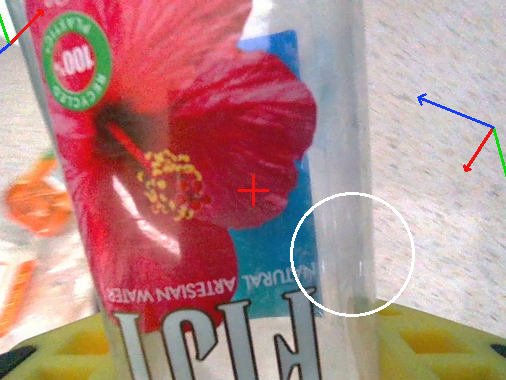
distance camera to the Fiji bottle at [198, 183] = 43 mm.
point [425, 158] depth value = 253 mm.
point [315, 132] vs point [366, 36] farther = Point [366, 36].
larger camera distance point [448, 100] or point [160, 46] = Point [448, 100].
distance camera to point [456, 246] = 236 mm.
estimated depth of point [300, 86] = 43 mm.
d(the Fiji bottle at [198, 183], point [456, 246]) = 256 mm.
